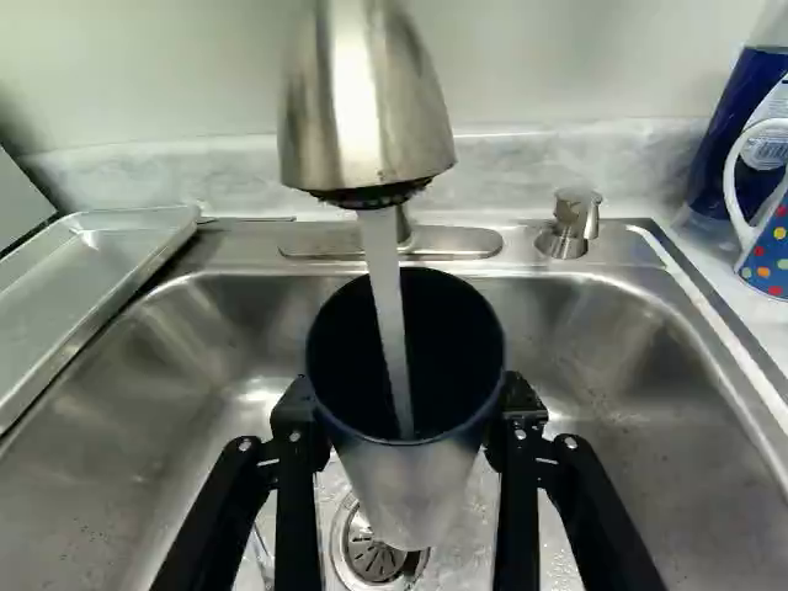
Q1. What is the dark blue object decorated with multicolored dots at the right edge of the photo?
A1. A polka-dotted mug or pitcher

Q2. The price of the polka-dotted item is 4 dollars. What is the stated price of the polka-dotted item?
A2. 4 dollars

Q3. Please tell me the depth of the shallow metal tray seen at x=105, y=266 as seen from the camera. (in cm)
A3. 35.4 cm.

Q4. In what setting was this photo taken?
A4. The photo was taken at a stainless steel sink.

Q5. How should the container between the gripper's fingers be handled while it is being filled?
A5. Keep it upright and gripped firmly

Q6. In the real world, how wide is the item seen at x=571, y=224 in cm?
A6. 4.4 cm.

